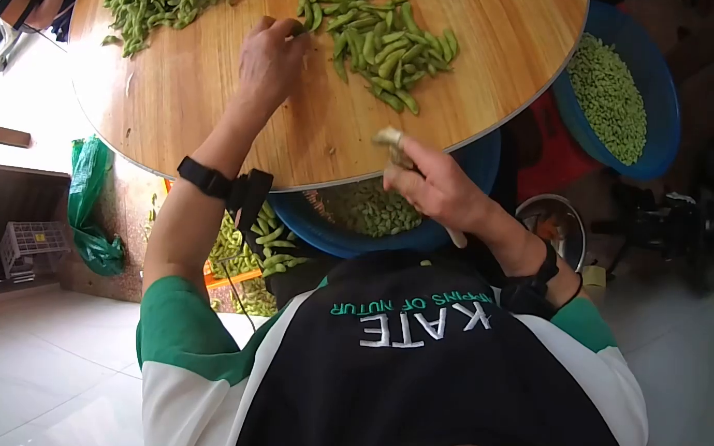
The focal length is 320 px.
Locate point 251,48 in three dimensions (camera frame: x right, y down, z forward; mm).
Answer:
(-113, -188, 294)

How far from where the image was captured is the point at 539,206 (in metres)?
1.095

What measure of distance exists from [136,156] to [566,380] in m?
0.585

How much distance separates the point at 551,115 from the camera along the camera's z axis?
64.9 cm

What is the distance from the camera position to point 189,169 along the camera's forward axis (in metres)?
0.298

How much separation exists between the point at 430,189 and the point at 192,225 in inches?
9.37

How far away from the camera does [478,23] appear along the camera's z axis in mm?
359

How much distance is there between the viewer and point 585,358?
7.91 inches

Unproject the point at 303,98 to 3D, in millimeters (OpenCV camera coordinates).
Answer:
(-68, -159, 379)

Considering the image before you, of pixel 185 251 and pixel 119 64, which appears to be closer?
pixel 185 251

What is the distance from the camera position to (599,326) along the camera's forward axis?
0.273 m

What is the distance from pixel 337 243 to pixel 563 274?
1.121 feet

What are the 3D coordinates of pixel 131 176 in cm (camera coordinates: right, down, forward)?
(-111.6, -20.7, 128.2)

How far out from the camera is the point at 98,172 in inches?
48.53

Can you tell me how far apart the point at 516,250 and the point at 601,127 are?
0.543 meters

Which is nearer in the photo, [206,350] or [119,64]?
[206,350]

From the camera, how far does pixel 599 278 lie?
1.017 m

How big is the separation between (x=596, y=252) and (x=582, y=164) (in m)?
0.634

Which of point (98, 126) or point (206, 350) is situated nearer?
point (206, 350)

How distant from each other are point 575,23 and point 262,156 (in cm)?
53.2

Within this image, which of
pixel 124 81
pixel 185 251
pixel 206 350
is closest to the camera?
pixel 206 350

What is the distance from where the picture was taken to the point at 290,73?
31.9cm

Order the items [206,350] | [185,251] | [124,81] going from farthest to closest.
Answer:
[124,81] → [185,251] → [206,350]
